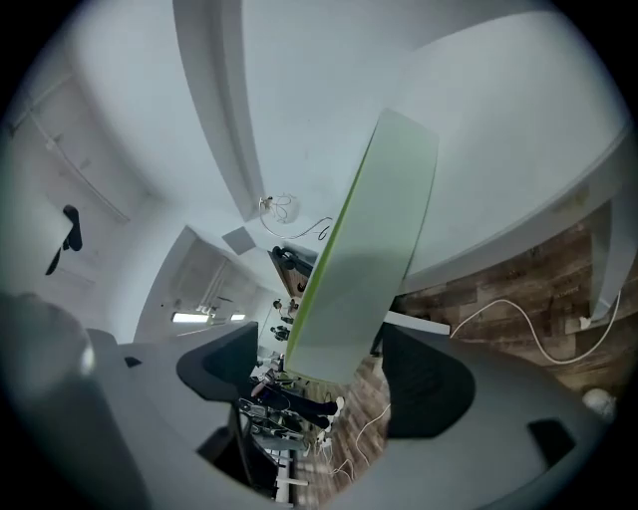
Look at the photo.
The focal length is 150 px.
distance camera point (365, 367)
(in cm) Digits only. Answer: 155.9
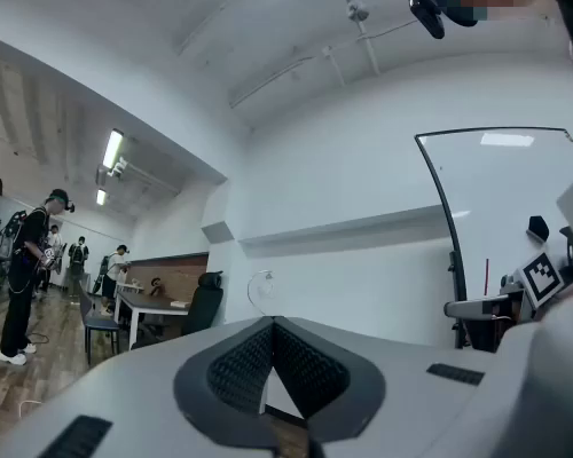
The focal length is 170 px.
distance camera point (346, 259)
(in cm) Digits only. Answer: 116.1
